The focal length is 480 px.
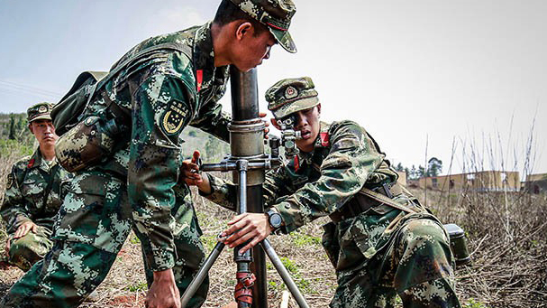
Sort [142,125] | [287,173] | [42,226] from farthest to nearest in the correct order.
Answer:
[42,226] → [287,173] → [142,125]

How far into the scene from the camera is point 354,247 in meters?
3.23

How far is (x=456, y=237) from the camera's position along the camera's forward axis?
3254 millimetres

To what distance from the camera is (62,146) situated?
2407 millimetres

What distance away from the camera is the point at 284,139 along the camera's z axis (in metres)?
2.66

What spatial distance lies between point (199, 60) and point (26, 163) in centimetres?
318

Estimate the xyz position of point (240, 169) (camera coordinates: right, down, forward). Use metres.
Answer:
(-0.17, 0.08, 2.45)

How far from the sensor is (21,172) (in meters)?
4.82

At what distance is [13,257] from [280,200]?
3.21 meters

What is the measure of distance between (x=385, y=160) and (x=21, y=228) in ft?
11.5

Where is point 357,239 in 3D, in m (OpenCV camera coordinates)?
(0.54, 0.55, 3.16)

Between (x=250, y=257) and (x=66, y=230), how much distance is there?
934mm

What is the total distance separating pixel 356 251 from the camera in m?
3.24

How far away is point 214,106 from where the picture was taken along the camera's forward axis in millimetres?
3052

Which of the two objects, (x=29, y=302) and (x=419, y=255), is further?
(x=419, y=255)

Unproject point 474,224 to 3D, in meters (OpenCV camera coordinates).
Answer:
(2.96, 1.04, 7.30)

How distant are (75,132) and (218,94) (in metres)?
0.90

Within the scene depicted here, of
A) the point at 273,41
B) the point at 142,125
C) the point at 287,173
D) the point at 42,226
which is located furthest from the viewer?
the point at 42,226

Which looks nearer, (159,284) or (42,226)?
(159,284)

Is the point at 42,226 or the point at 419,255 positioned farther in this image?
the point at 42,226

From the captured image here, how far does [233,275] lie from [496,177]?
5067 millimetres

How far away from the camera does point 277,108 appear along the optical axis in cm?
343

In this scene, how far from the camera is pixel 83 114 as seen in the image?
8.51ft
